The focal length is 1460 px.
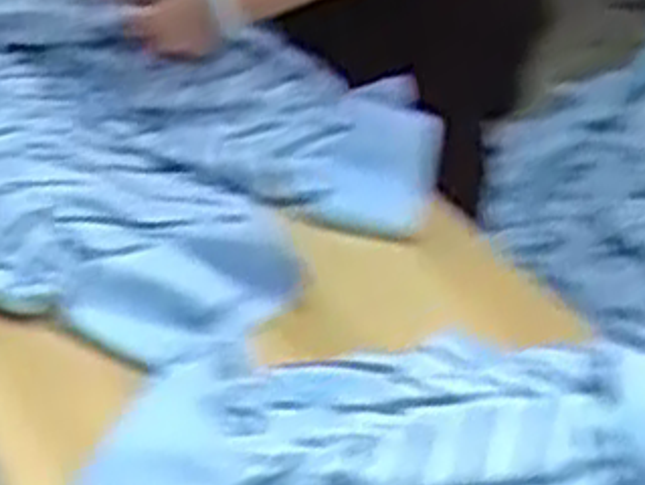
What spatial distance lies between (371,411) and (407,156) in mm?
342

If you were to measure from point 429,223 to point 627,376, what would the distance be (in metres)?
0.34

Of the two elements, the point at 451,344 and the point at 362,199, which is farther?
the point at 362,199

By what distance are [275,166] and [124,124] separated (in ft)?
0.43

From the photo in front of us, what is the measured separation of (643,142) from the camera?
7.041 ft

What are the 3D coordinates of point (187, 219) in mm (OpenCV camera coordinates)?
(-104, -18, 1126)

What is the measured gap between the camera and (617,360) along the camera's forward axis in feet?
3.00

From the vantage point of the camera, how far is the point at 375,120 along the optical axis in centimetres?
124.9

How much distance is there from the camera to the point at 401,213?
1.22m

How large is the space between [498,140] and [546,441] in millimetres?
1475

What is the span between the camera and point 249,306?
1078 millimetres

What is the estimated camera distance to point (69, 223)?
1.12m

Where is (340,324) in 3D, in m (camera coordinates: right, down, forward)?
(0.015, 0.069, 1.232)

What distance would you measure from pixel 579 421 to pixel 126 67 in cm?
54.6

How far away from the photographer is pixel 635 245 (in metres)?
1.97

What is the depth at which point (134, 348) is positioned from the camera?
1.04 metres

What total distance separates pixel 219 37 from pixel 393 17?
14.2cm

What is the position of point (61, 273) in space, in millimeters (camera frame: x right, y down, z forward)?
(-192, 22, 1071)

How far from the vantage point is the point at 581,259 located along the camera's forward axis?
82.97 inches
